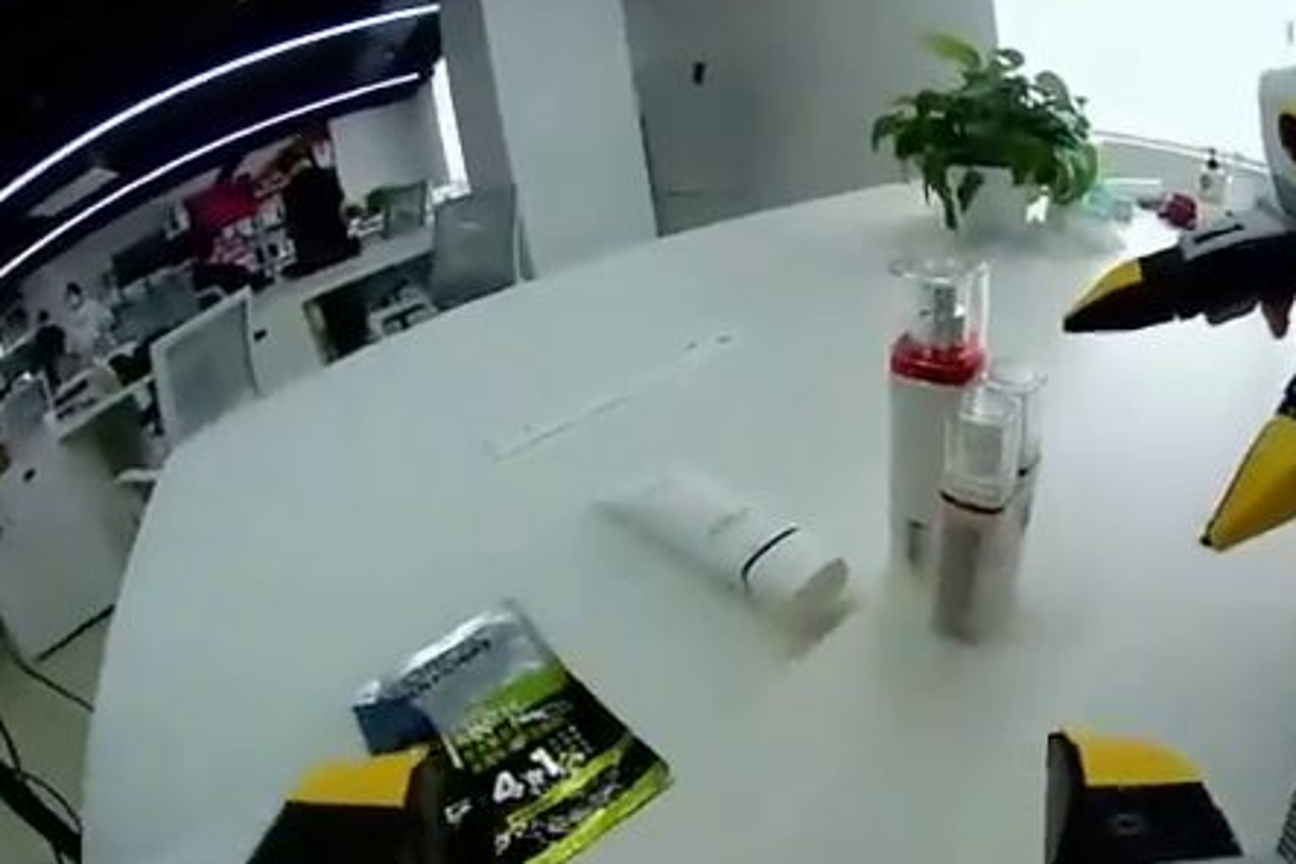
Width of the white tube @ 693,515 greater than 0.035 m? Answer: Yep.
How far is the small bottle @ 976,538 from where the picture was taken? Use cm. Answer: 24.0 cm.
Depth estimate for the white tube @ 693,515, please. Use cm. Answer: 35.7 cm.
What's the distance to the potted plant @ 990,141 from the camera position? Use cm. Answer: 80.2 cm.
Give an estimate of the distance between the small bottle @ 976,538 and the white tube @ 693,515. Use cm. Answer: 17.1 cm.
